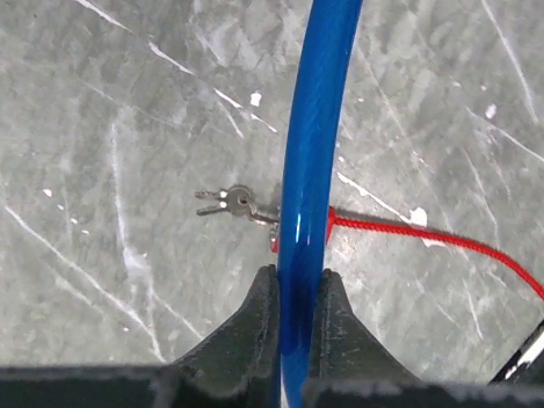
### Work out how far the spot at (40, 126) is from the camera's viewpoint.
about 0.287 m

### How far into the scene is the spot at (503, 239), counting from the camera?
about 0.320 m

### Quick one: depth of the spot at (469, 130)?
about 0.298 m

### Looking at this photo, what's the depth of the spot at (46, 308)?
about 0.317 m

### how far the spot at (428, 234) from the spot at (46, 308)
about 0.240 m

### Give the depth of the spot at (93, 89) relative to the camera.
about 0.283 m

